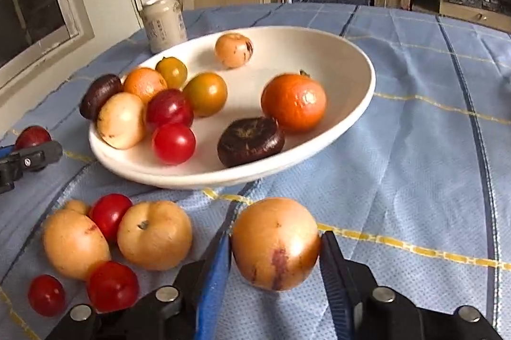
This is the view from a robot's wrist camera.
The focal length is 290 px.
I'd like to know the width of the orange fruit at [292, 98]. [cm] 4.4
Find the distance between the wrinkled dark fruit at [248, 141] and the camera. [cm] 17.8
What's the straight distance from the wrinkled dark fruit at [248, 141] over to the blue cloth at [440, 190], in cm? 13.1
